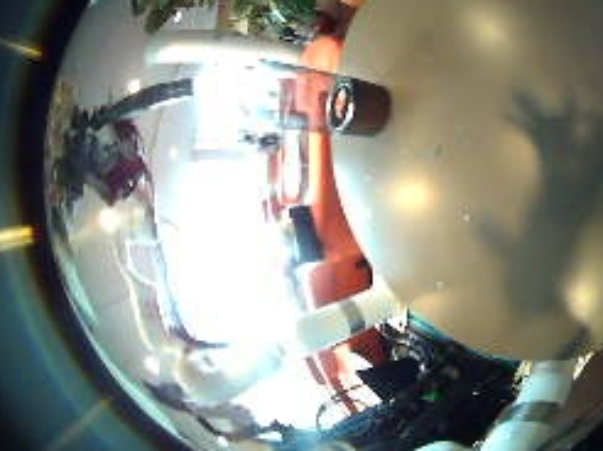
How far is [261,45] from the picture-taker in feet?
6.39

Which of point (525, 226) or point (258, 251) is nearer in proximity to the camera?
point (525, 226)

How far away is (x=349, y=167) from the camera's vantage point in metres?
0.46

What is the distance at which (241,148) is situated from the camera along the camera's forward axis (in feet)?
14.78

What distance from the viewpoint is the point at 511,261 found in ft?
0.42

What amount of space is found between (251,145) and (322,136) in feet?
13.02

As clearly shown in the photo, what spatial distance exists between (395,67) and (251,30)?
3.46 meters

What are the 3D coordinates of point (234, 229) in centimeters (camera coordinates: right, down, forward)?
(-164.1, 14.2, 471.4)

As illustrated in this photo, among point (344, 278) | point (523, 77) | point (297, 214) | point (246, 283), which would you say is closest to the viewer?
point (523, 77)

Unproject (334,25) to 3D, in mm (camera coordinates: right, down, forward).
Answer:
(170, -2750, 1615)

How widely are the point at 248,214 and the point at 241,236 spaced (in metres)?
0.56

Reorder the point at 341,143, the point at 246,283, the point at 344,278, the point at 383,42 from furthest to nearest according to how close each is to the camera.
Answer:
the point at 246,283 > the point at 344,278 > the point at 341,143 > the point at 383,42

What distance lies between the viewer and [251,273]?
173.38 inches

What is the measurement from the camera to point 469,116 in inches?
5.27

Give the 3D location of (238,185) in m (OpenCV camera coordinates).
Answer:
(-1.572, -0.905, 4.641)

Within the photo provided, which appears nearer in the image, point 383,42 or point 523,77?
point 523,77

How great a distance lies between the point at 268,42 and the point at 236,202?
3544 millimetres

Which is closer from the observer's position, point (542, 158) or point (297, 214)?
point (542, 158)

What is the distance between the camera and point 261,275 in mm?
4424

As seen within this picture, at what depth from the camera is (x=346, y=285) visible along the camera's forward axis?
1.65m

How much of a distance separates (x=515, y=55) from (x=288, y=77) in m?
0.33

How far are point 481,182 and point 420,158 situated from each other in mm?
111

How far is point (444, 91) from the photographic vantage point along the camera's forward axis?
0.506ft
